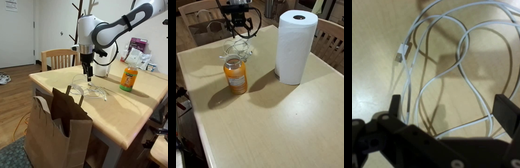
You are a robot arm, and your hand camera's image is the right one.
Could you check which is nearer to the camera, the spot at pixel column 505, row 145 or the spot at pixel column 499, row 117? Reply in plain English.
When the spot at pixel column 505, row 145 and the spot at pixel column 499, row 117 are compared by distance to the camera, the closer is the spot at pixel column 505, row 145.
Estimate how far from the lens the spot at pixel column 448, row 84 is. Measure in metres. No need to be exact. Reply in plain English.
The estimated depth of the spot at pixel column 448, row 84 from the camera is 0.24 m.
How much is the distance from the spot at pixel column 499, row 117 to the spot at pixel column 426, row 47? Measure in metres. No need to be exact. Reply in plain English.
The real-world distance between the spot at pixel column 499, row 117 and the spot at pixel column 426, row 47 is approximately 0.13 m.
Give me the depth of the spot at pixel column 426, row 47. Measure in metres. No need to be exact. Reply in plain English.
The range from the camera to the spot at pixel column 426, row 47 is 0.24 m.
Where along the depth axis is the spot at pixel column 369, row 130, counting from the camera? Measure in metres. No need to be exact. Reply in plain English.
The depth of the spot at pixel column 369, row 130 is 0.11 m.
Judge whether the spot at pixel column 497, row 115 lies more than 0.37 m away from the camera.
Nope
